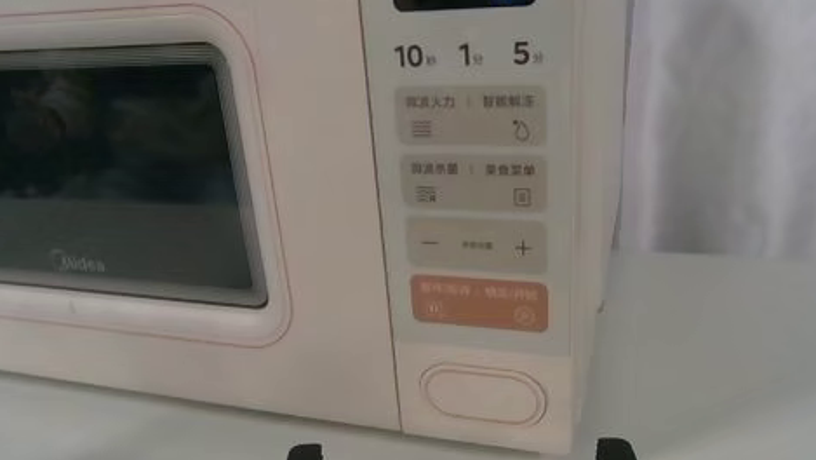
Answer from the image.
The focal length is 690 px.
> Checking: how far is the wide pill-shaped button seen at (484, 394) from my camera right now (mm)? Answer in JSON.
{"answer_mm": 306}
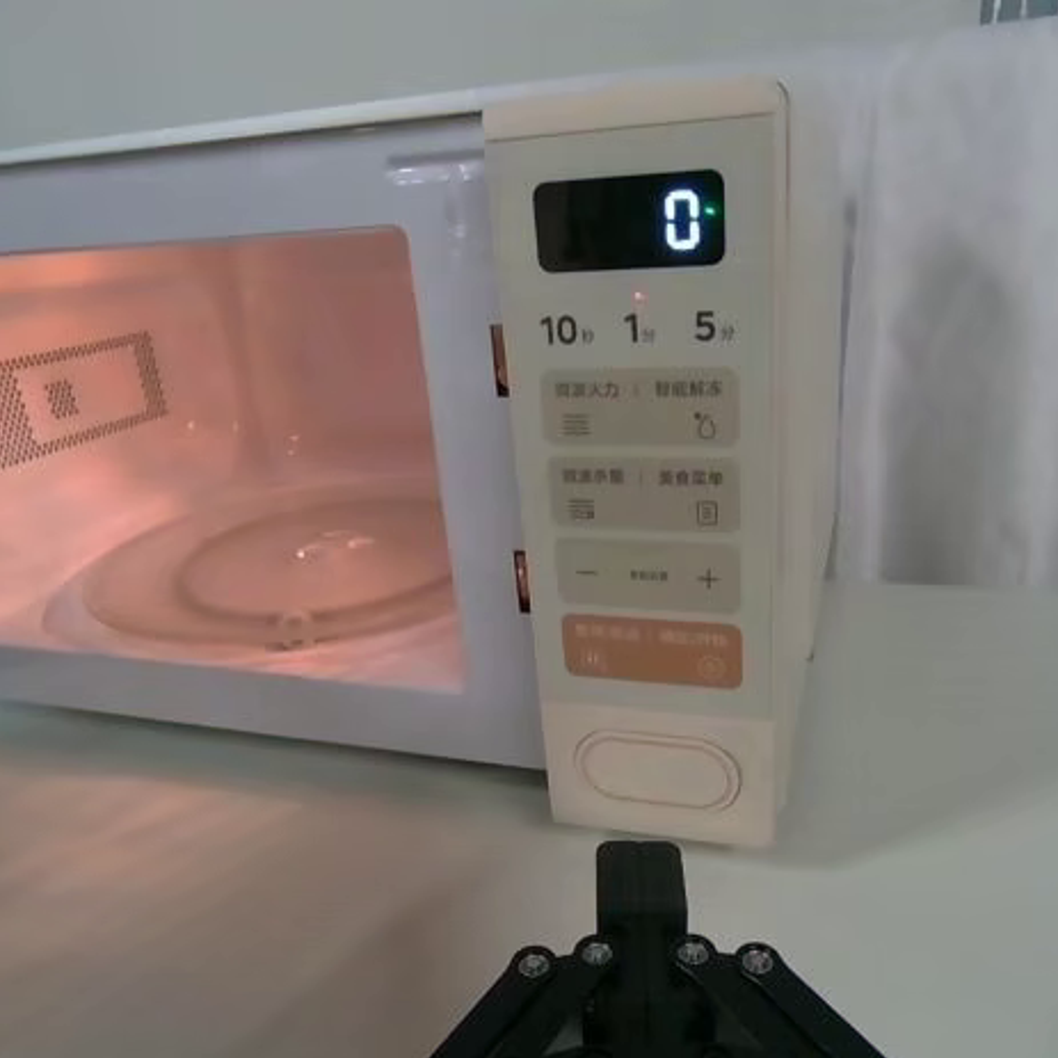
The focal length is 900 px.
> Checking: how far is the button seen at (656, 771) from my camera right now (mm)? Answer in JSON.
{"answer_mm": 308}
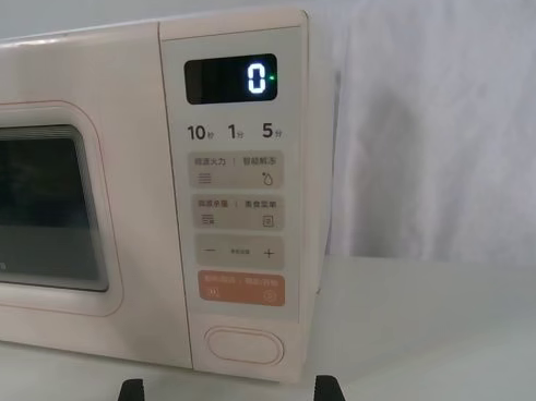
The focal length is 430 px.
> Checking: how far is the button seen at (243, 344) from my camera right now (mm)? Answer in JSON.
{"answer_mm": 305}
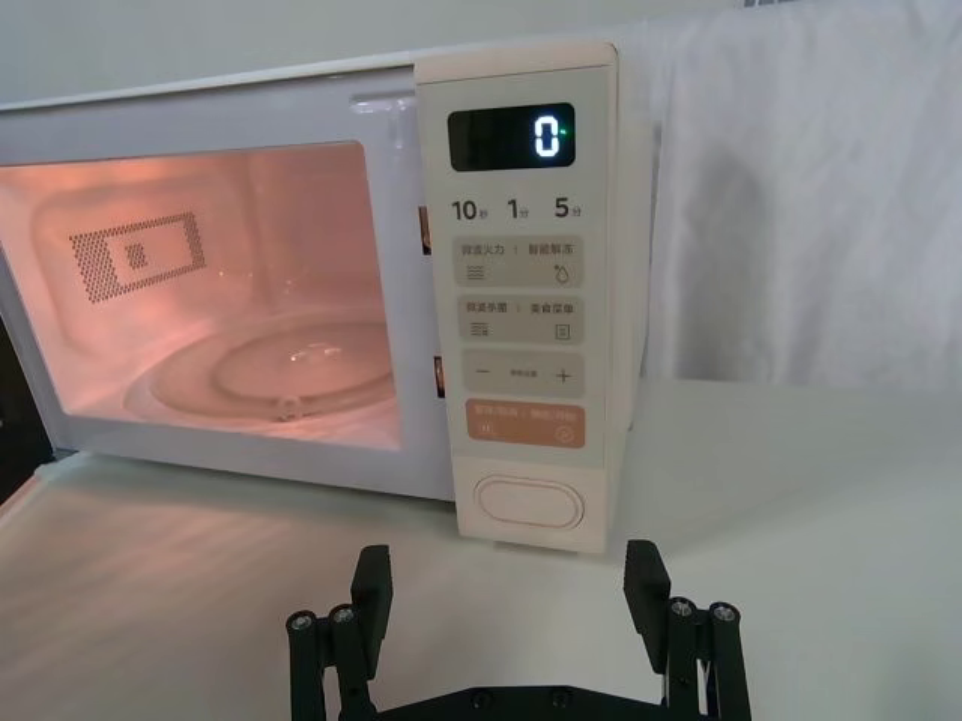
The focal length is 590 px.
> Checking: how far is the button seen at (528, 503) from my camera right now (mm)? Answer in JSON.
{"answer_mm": 306}
